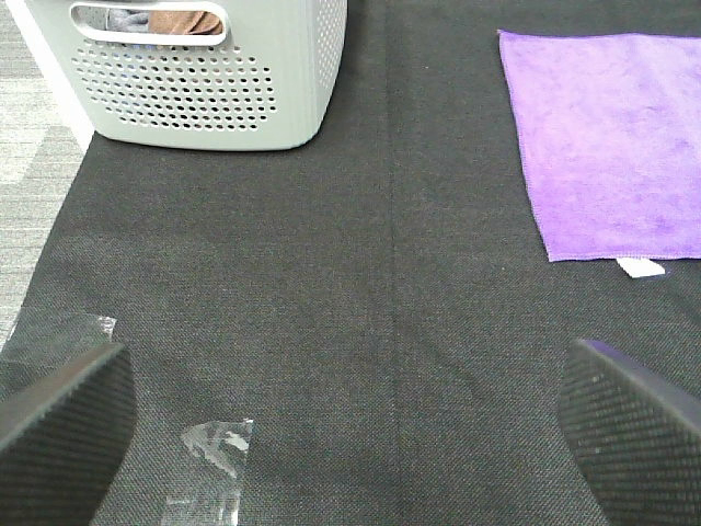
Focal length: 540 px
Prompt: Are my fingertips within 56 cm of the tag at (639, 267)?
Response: Yes.

